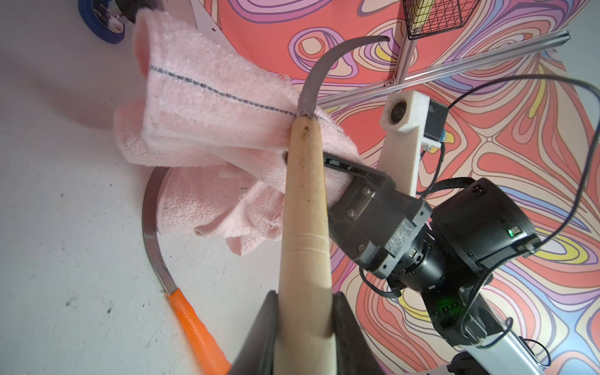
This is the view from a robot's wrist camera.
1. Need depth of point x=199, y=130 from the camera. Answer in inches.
4.6
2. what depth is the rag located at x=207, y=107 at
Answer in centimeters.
11.0
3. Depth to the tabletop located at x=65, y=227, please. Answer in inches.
6.4
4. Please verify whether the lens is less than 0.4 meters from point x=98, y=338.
yes
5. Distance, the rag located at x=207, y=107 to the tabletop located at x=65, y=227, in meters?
0.161
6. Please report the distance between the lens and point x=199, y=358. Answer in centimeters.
25.4
